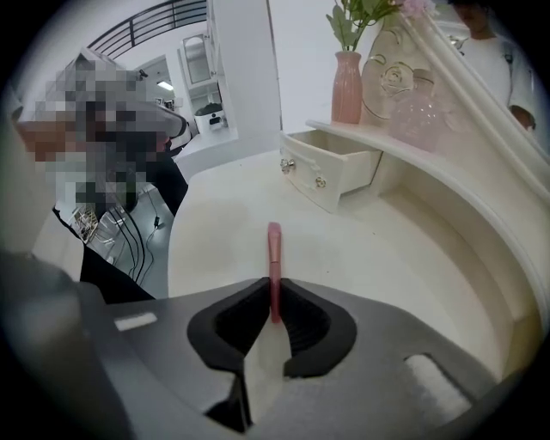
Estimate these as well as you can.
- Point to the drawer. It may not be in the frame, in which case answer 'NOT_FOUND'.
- (331,168)
